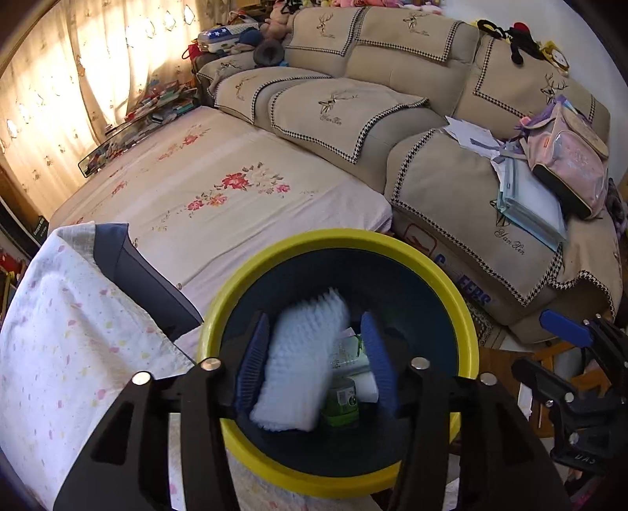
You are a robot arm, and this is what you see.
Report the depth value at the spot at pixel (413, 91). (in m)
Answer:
Roughly 0.927 m.
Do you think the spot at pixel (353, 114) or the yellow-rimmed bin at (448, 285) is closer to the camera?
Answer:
The yellow-rimmed bin at (448, 285) is closer.
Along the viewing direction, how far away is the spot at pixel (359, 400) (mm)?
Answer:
298 mm or so.
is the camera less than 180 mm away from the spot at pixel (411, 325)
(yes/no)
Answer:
No
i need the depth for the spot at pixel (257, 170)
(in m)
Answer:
It's roughly 1.054 m from the lens.
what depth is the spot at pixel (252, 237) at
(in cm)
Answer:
Its depth is about 83.2 cm.
